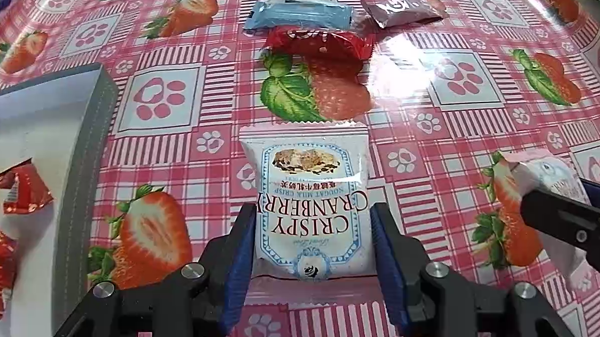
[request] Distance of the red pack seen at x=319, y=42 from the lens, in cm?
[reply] 23.5 centimeters.
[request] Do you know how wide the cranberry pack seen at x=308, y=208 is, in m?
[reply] Looks like 0.041 meters.
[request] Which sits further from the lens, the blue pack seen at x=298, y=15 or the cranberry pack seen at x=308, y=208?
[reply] My answer is the blue pack.
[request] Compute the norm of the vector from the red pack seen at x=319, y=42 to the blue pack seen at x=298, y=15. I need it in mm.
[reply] Around 44 millimeters, point to point.
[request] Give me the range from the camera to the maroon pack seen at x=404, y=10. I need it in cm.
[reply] Its depth is about 26.8 centimeters.
